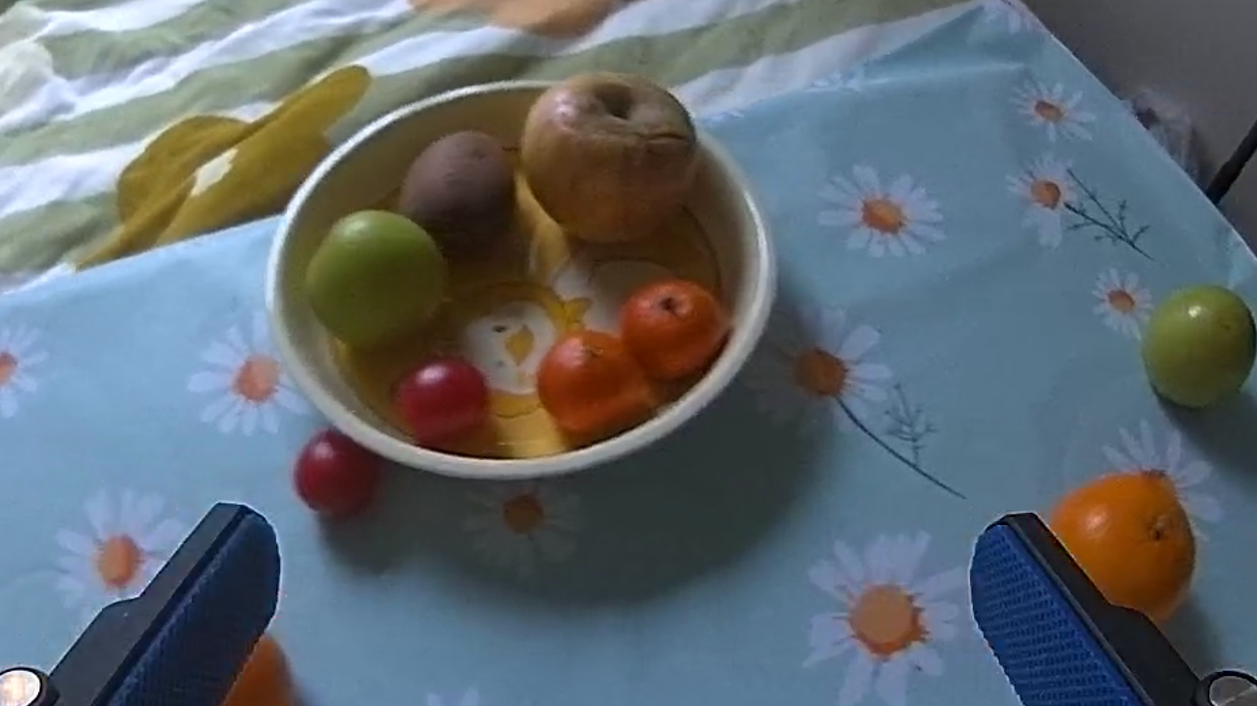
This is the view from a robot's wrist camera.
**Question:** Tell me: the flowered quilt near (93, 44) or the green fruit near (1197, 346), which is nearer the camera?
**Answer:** Closer: the green fruit

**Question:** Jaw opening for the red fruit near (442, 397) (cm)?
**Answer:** That'd be about 3.2cm.

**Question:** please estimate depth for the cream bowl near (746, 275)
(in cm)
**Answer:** That's 33.0cm.

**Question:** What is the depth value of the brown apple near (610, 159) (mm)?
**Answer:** About 312mm from the camera.

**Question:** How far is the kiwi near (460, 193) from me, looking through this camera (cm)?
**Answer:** Estimated at 33.3cm.

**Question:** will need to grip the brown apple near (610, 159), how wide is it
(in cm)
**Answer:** Roughly 7.2cm.

